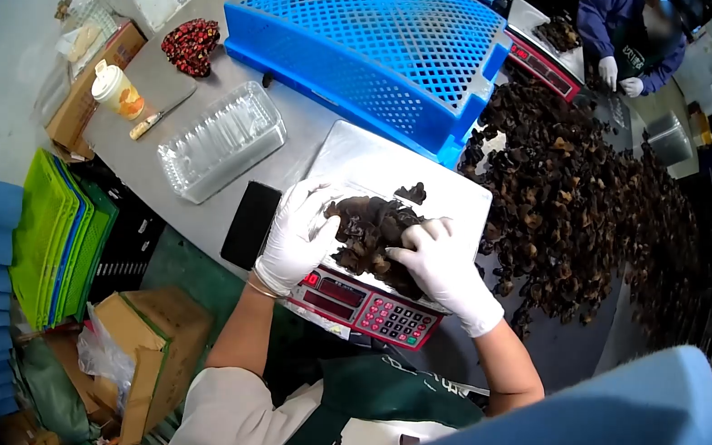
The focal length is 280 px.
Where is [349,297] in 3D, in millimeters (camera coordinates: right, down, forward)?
(-11, 121, 436)

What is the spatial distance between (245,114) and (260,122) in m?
0.036

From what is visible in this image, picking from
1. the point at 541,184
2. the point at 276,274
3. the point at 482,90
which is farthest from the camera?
the point at 541,184

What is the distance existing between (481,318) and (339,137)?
0.331 metres

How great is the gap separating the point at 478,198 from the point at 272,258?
1.083 ft

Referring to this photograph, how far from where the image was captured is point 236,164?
45.8 centimetres

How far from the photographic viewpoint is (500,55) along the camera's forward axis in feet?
1.439

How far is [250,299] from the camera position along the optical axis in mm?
303

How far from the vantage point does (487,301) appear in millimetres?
309

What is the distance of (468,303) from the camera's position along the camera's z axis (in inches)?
11.91

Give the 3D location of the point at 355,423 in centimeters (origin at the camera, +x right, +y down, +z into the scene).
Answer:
(-0.1, 19.0, 21.2)

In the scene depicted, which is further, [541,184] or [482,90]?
[541,184]

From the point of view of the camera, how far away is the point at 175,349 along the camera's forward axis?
792mm

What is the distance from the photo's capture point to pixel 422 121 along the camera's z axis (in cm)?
44.6

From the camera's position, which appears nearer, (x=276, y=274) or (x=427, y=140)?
(x=276, y=274)

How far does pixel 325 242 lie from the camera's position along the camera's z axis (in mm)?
316

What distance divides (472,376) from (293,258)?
475mm

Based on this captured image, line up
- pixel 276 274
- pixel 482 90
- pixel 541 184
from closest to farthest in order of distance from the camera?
pixel 276 274 < pixel 482 90 < pixel 541 184

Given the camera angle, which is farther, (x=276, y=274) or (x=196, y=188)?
(x=196, y=188)

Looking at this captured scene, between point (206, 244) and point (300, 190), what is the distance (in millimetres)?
287

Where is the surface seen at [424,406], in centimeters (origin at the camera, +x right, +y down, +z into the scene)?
(7.3, 20.0, 24.7)

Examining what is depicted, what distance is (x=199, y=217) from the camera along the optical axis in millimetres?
493

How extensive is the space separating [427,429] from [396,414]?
0.167 feet
